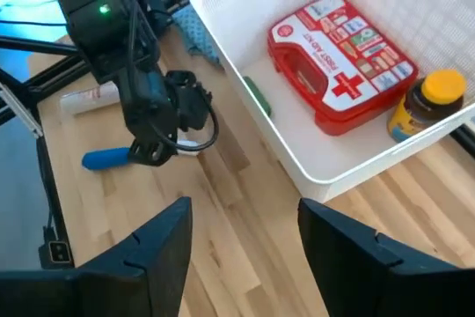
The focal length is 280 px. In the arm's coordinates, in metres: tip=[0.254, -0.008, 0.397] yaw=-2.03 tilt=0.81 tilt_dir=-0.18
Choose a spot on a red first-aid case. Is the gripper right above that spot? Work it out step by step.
Red first-aid case: at (347, 69)
Where the gripper would land: (296, 264)
Gap right in the picture: about 0.115 m
Gap up in the picture: about 0.296 m
Picture right, in the arm's axes = (cos(yaw), sin(yaw)) = (cos(-2.03), sin(-2.03)) = (-0.443, -0.896)
Picture up, in the arm's axes = (-sin(yaw), cos(yaw)) = (0.896, -0.443)
Move = gap right * picture right + gap up * picture up = 0.115 * (-0.443, -0.896) + 0.296 * (0.896, -0.443) = (0.214, -0.234) m
Goal = tip + move = (0.254, -0.008) + (0.214, -0.234) = (0.468, -0.242) m
Distance to move = sqrt(0.214^2 + (-0.234)^2) = 0.317 m
Lined up (within 0.02 m)? 0.317 >= 0.02, so no
